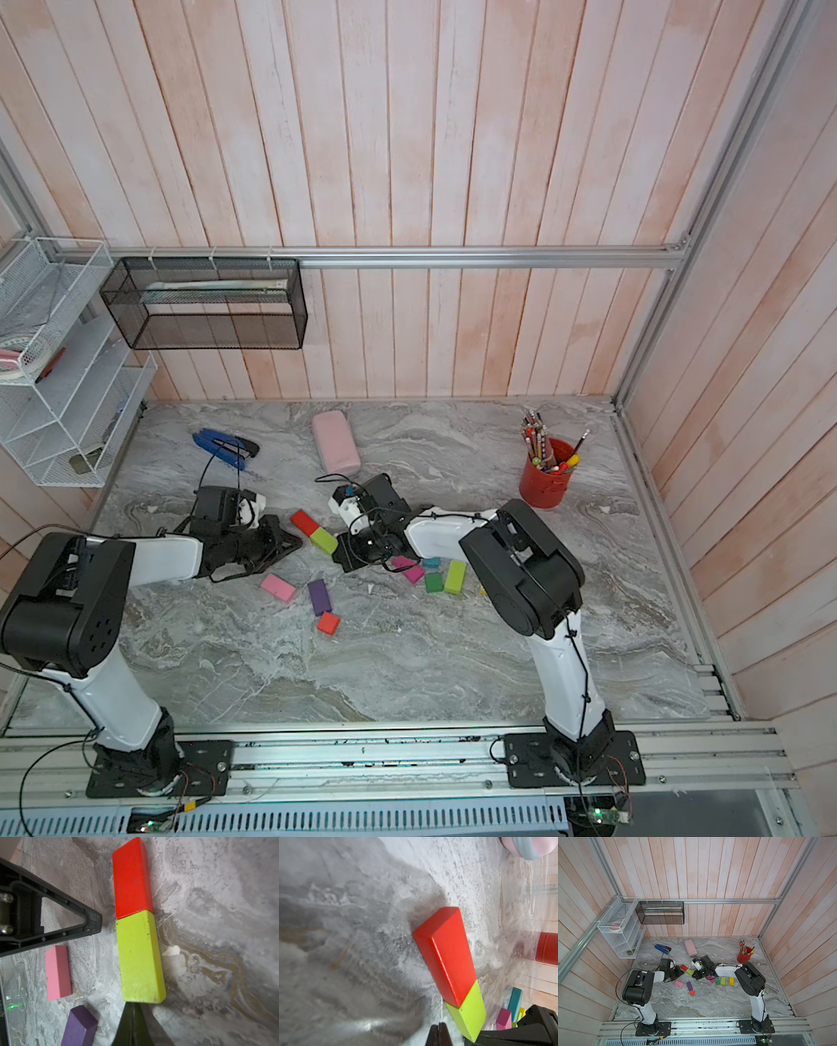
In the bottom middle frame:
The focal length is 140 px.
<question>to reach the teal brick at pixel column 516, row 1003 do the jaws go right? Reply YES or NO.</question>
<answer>YES</answer>
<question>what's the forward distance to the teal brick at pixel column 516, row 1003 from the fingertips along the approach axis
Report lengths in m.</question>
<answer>0.137</answer>
